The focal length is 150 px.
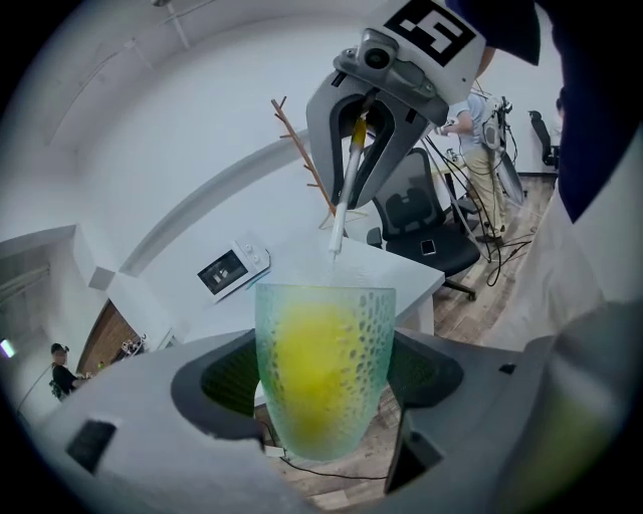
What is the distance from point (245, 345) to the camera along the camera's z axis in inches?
2.49

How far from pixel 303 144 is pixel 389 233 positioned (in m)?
0.995

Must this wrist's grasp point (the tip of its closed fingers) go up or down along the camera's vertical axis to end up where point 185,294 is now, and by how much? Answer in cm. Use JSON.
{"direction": "down", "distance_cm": 31.8}

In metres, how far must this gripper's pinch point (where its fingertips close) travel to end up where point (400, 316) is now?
0.196

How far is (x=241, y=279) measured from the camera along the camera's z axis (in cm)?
81.8

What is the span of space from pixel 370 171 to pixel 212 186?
4.350ft

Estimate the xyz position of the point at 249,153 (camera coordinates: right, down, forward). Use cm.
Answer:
(-50.9, -72.2, 89.0)

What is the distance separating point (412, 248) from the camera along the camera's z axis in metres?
0.875

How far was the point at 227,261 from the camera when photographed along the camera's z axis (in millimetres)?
772

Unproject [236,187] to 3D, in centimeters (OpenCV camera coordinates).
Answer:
(-66.8, -53.5, 103.9)

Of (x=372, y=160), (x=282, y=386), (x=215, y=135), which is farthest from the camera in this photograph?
(x=215, y=135)

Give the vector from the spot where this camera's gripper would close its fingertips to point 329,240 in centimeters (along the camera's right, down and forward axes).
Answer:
(2.9, -13.2, 67.6)

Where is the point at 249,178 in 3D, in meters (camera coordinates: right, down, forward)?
(-0.566, -0.606, 1.048)

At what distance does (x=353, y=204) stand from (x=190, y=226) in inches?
56.58

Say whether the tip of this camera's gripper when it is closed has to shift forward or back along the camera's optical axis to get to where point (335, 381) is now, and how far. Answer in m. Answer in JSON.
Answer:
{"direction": "back", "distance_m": 0.052}

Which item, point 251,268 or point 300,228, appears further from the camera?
point 300,228

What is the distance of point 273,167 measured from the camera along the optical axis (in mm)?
1070

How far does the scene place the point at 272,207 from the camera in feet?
3.777

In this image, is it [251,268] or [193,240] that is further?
[193,240]

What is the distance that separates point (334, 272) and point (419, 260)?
57.8cm

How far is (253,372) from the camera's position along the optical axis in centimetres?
6.7

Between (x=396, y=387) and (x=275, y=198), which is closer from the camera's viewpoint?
(x=396, y=387)

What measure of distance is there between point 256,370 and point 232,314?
631mm

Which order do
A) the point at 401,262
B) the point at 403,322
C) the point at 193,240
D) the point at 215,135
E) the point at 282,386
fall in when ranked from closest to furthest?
the point at 282,386 → the point at 403,322 → the point at 401,262 → the point at 215,135 → the point at 193,240

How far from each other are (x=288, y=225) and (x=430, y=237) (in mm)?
1051

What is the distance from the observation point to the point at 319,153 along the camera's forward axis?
0.343 feet

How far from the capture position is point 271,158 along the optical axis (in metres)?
1.046
